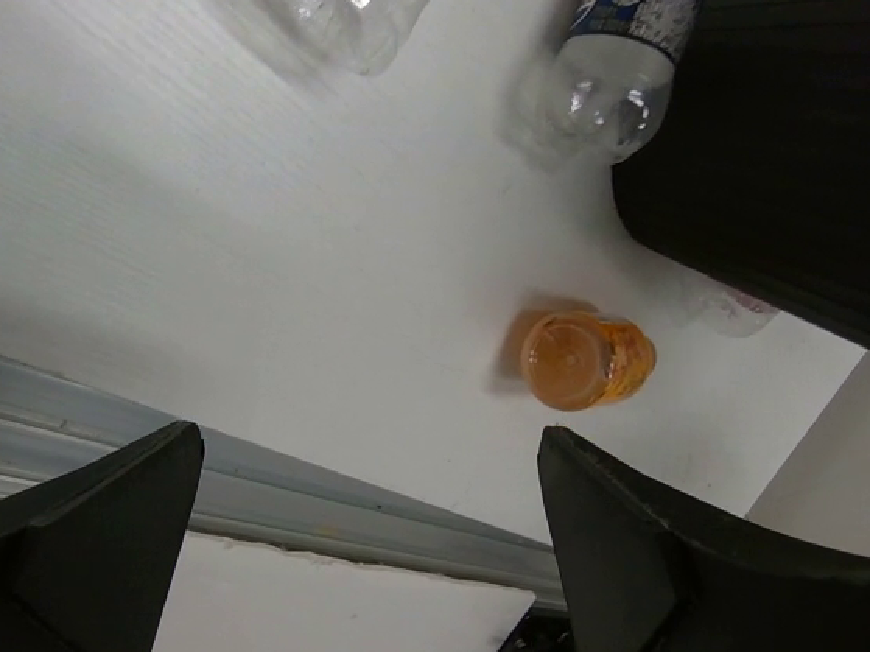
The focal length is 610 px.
Q: How far to the side of the end effector does the orange bottle at (584,358) lie? (Unit: cm) Format: JSON Count left as positive.
A: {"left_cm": -12.4}
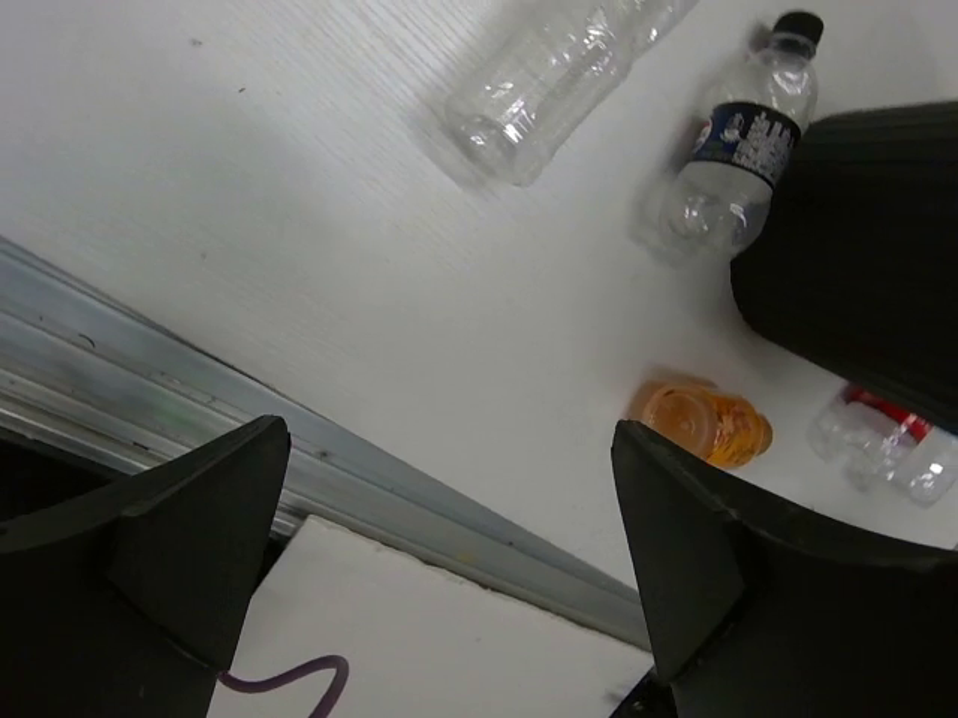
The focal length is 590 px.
Q: How far to the side of the end effector does the orange bottle at (713,425) lie? (Unit: cm) Format: JSON Positive means left.
A: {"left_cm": -17.4}
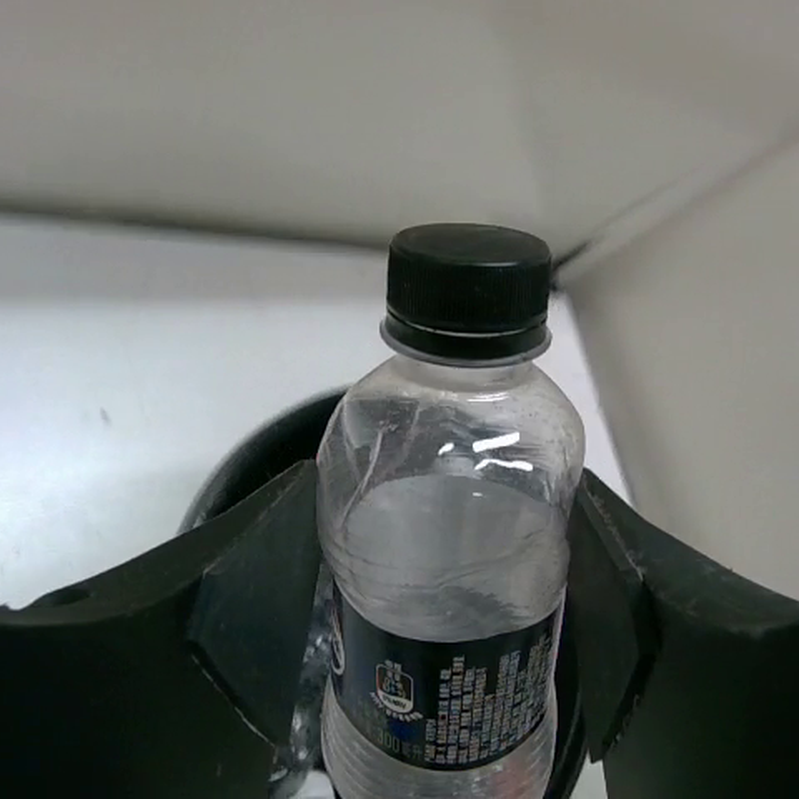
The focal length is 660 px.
Q: How far to the side of the end effector does the round black bin at (288,440) lie? (Unit: cm) Format: JSON Use signs: + is left.
A: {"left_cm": 7.8}
